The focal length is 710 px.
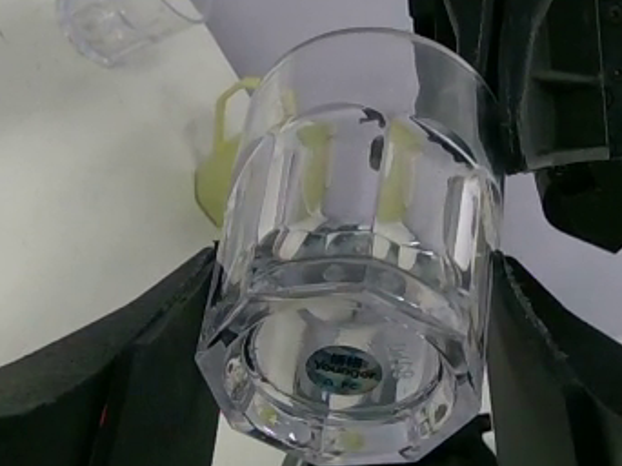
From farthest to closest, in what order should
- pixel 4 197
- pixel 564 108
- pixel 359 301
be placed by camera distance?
1. pixel 4 197
2. pixel 564 108
3. pixel 359 301

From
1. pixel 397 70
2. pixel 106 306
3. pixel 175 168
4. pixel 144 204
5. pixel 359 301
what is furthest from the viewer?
pixel 175 168

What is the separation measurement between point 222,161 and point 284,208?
1.577 feet

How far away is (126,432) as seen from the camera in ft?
0.300

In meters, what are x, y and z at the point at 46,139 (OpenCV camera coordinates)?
(-0.176, -0.064, 0.493)

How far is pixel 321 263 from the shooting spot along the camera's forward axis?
0.114 metres

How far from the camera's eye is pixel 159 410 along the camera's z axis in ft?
0.335

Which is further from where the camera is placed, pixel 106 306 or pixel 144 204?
pixel 144 204

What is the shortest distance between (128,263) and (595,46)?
0.383 m

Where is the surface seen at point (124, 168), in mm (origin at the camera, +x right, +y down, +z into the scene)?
(-138, -49, 546)

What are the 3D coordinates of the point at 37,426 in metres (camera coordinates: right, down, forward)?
(-0.025, 0.018, 0.070)

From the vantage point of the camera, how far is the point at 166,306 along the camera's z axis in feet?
0.370

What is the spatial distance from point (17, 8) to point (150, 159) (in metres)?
0.142

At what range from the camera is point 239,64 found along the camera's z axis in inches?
31.33

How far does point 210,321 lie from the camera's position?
12.3 centimetres

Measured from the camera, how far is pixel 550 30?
207mm

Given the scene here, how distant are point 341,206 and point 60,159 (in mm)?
417

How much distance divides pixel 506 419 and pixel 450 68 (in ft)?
0.236

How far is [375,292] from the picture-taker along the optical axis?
11.1 cm

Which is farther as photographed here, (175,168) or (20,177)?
(175,168)

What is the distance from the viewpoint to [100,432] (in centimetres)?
8.3

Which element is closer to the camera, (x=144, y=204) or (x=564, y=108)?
(x=564, y=108)

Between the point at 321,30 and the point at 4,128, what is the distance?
0.382 meters
